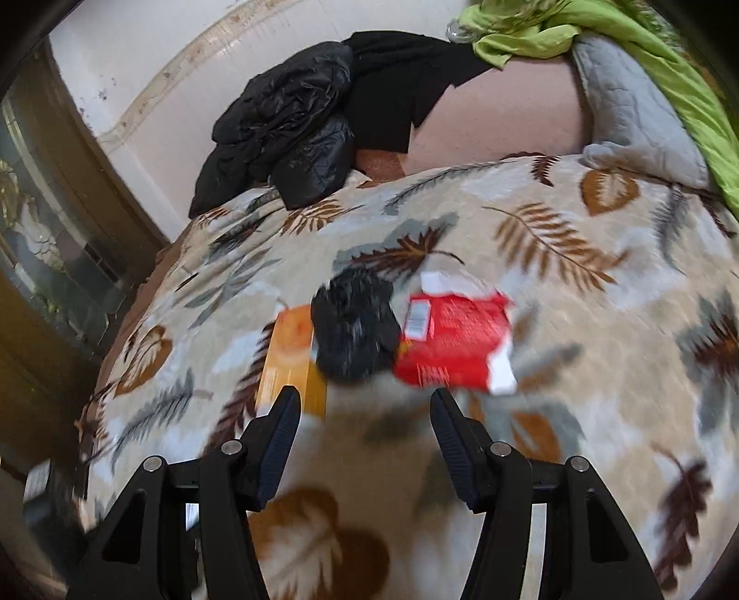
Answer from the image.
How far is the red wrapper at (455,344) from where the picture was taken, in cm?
19.0
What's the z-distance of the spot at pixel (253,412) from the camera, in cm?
23.3
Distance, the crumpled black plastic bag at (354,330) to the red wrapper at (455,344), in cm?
7.1
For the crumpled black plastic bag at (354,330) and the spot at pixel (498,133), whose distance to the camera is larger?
spot at pixel (498,133)
